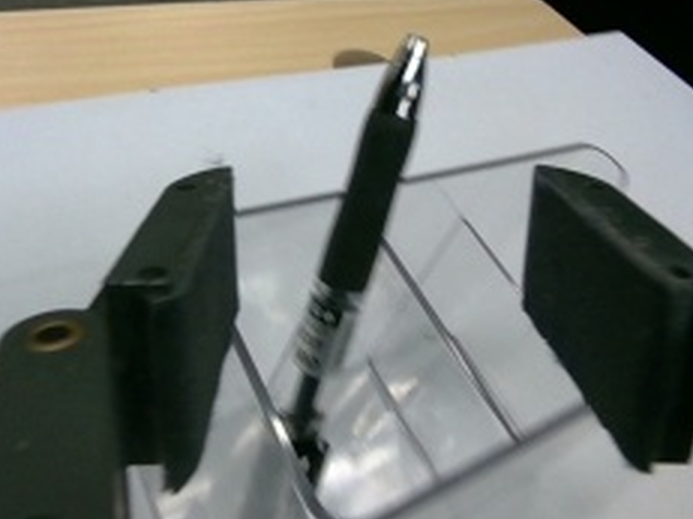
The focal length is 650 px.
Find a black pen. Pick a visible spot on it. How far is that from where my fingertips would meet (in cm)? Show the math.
Where the fingertips would meet: pixel (384, 214), depth ≈ 11.4 cm
Black pen: pixel (385, 142), depth ≈ 13.2 cm
Ahead = object depth - fingertip depth = 13.2 - 11.4 = 1.8 cm
Right of the fingertips ≈ 0.2 cm
Down from the fingertips ≈ -1.3 cm
Total distance = √(ahead² + right² + down²) = √(1.8² + 0.2² + (-1.3)²) = 2.2 cm
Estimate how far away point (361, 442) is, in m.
0.213
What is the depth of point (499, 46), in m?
0.489
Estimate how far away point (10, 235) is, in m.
0.228
